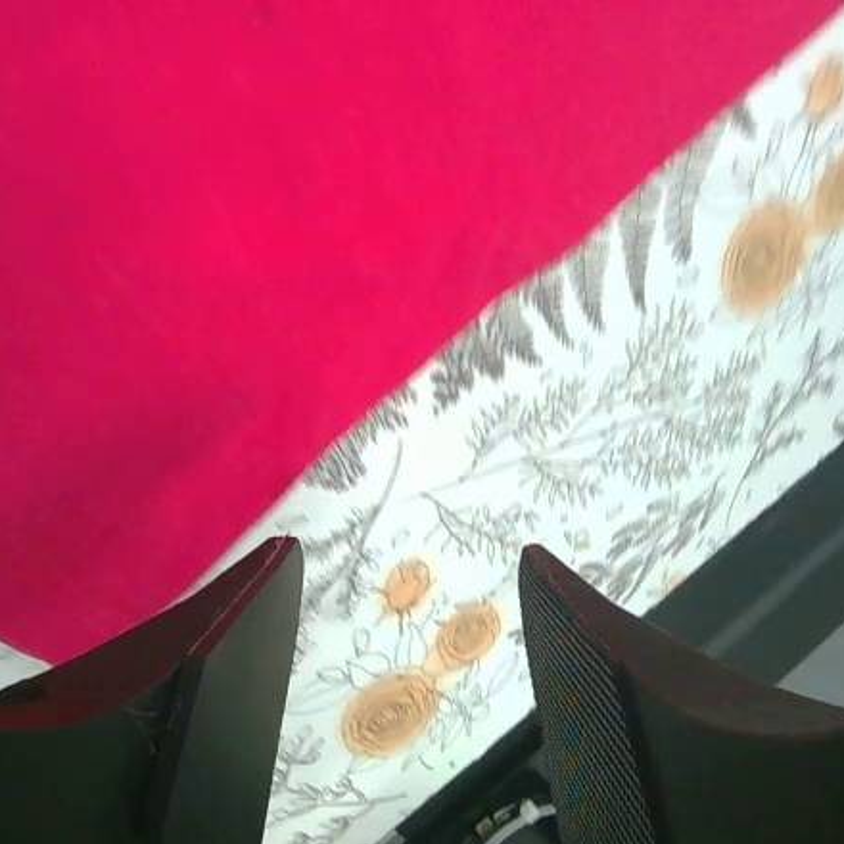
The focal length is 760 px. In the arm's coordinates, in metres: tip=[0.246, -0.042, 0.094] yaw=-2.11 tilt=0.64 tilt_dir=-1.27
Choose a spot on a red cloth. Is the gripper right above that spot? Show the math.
Red cloth: pixel (133, 240)
Spot straight below the gripper: (285, 431)
Error right in the image ≈ -0.035 m
Error up in the image ≈ 0.054 m
Image right, in the arm's axes = (cos(yaw), sin(yaw)) = (cos(-2.11), sin(-2.11)) = (-0.513, -0.858)
Image up, in the arm's axes = (-sin(yaw), cos(yaw)) = (0.858, -0.513)
Move = error right × image right + error up × image up = -0.035 × (-0.513, -0.858) + 0.054 × (0.858, -0.513) = (0.064, 0.002) m
Target = tip + move = (0.246, -0.042) + (0.064, 0.002) = (0.310, -0.040) m
Distance to move = √(0.064² + 0.002²) = 0.064 m
Lined up (within 0.02 m)? 0.064 ≥ 0.02, so no
